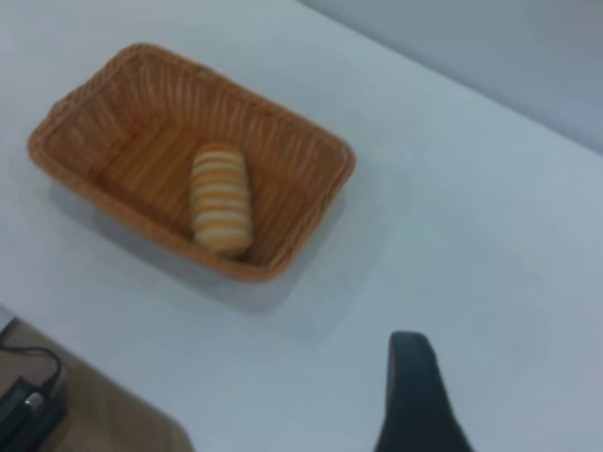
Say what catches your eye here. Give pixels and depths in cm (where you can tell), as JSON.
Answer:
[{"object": "cable", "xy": [58, 365]}, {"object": "bread", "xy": [221, 198], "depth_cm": 60.7}, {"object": "basket", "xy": [236, 268], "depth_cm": 54.2}]

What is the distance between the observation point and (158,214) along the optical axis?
2.088 feet

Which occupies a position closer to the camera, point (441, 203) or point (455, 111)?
point (441, 203)

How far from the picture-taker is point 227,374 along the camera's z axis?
57.5cm

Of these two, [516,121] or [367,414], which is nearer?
[367,414]

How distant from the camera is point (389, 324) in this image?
61.6 cm

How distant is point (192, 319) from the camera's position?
0.60 meters

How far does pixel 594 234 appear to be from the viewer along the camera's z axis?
693mm

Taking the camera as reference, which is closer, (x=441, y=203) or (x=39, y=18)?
(x=441, y=203)

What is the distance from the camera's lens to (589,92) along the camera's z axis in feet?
2.33

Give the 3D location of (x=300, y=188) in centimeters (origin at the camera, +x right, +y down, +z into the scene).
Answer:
(0.4, -4.9, 66.7)

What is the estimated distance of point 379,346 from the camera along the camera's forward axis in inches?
23.77

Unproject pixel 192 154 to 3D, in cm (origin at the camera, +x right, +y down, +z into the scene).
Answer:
(-12.3, -9.0, 67.7)

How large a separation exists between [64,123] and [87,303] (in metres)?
0.19

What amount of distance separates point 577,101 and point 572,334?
0.980ft

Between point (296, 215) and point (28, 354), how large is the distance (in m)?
0.99

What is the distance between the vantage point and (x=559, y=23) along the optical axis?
664mm

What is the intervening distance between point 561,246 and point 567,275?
3.7 centimetres
